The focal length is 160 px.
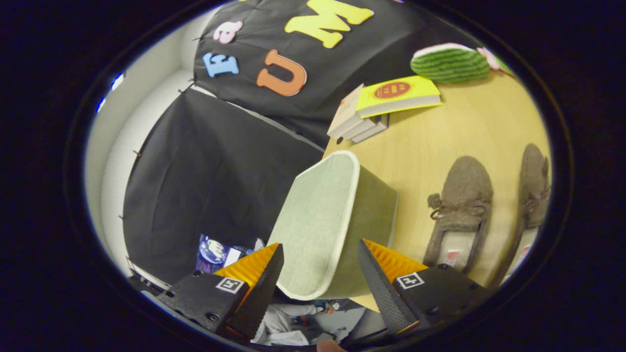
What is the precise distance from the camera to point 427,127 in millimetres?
325

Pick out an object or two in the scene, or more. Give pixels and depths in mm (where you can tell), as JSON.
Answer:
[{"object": "watermelon-shaped toy", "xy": [450, 62]}, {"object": "wooden table", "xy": [440, 141], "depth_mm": 270}, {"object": "storage box", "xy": [377, 210], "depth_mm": 252}]

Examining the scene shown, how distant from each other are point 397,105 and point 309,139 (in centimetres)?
83.8

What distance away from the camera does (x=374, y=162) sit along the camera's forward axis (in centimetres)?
47.1

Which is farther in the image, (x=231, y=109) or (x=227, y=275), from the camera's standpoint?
(x=231, y=109)

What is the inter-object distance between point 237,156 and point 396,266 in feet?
3.756

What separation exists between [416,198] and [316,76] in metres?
0.757

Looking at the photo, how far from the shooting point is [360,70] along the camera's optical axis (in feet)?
1.732

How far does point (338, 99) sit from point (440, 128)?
60.7 centimetres

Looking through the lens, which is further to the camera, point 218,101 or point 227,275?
point 218,101

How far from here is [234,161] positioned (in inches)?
39.61

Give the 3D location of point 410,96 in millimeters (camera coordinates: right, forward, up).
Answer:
(264, 329, 268)

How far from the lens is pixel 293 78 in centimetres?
67.4

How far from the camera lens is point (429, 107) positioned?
0.336m

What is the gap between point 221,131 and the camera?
0.945m

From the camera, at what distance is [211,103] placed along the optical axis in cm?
89.6

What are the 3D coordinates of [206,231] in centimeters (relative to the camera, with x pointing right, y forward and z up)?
(-86.2, 92.1, -47.1)
